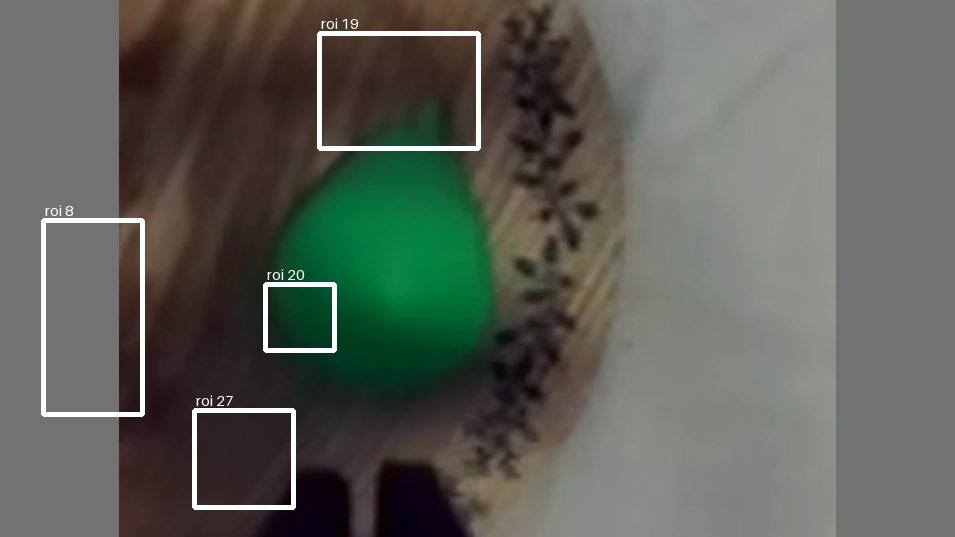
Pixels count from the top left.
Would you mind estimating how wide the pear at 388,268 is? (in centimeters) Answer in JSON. {"result_cm": 6.2}
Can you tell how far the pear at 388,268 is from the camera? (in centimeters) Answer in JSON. {"result_cm": 32.8}
